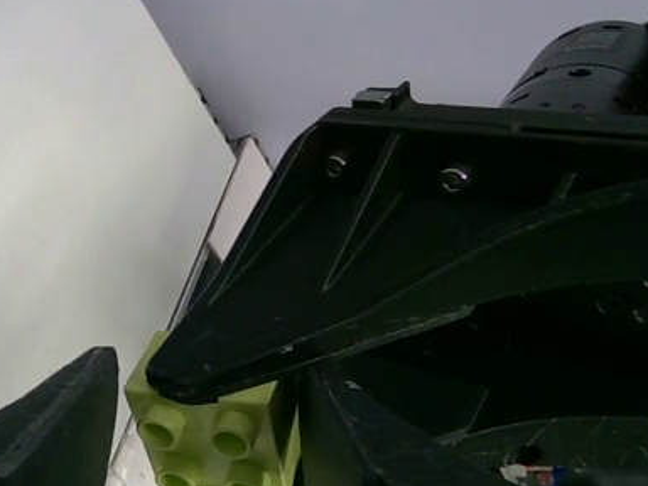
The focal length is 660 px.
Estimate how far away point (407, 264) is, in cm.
13.6
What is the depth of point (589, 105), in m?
0.18
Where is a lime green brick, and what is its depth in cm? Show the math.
Position in the image: (232, 446)
Opposite edges: (125, 394), (294, 470)
Span in the image = √((294 − 125)² + (470 − 394)²) = 185 px
Actual span ≈ 3.9 cm
Depth = focal length × actual span / span in the image = 660 × 3.9 / 185 = 13.9 cm
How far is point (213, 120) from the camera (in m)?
0.74
